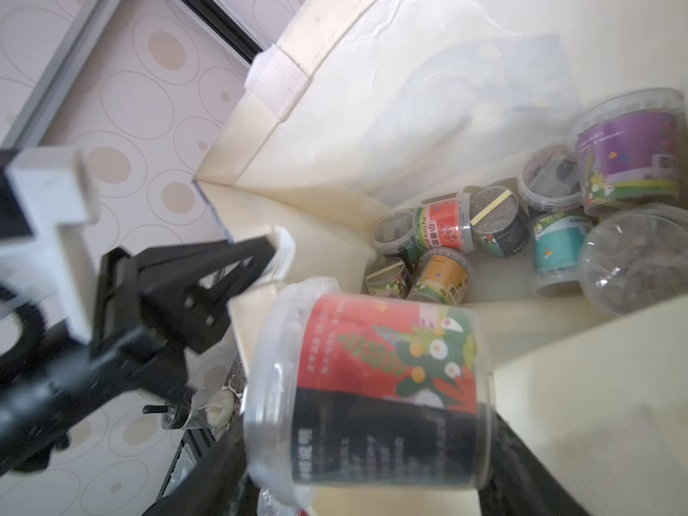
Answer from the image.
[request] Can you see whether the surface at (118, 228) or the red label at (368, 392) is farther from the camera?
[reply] The surface at (118, 228)
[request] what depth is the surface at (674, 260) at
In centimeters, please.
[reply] 16.5 cm
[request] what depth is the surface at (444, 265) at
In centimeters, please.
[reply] 32.2 cm
